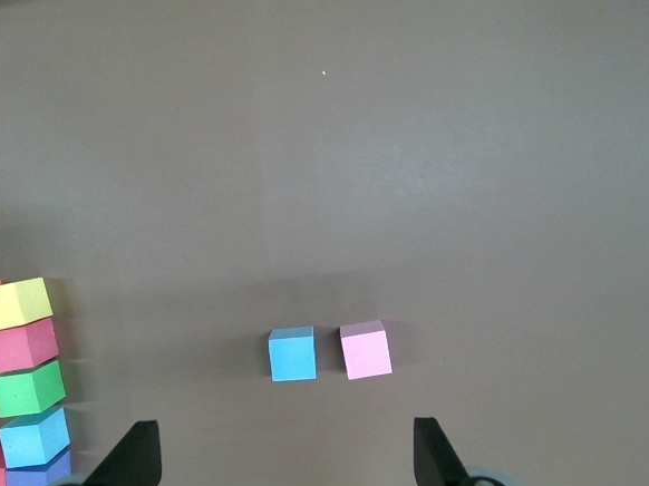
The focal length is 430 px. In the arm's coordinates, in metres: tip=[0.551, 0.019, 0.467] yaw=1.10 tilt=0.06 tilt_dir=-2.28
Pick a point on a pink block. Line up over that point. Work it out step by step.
Pink block: at (364, 340)
Going straight down, the gripper lands at: (324, 277)
Error right in the picture ≈ 0.054 m
Error up in the picture ≈ -0.079 m
Picture right, in the arm's axes = (cos(yaw), sin(yaw)) = (cos(1.10), sin(1.10)) = (0.454, 0.891)
Picture up, in the arm's axes = (-sin(yaw), cos(yaw)) = (-0.891, 0.454)
Move = error right × picture right + error up × picture up = 0.054 × (0.454, 0.891) + (-0.079) × (-0.891, 0.454) = (0.095, 0.012) m
Target = tip + move = (0.551, 0.019) + (0.095, 0.012) = (0.646, 0.031) m
Distance to move = √(0.095² + 0.012²) = 0.096 m
Already lined up (within 0.02 m)? 0.096 ≥ 0.02, so no
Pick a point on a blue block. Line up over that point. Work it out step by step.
Blue block: at (292, 348)
Going straight down, the gripper lands at: (324, 277)
Error right in the picture ≈ -0.043 m
Error up in the picture ≈ -0.090 m
Picture right, in the arm's axes = (cos(yaw), sin(yaw)) = (cos(1.10), sin(1.10)) = (0.454, 0.891)
Picture up, in the arm's axes = (-sin(yaw), cos(yaw)) = (-0.891, 0.454)
Move = error right × picture right + error up × picture up = -0.043 × (0.454, 0.891) + (-0.090) × (-0.891, 0.454) = (0.061, -0.079) m
Target = tip + move = (0.551, 0.019) + (0.061, -0.079) = (0.612, -0.060) m
Distance to move = √(0.061² + (-0.079)²) = 0.100 m
Already lined up (within 0.02 m)? 0.100 ≥ 0.02, so no
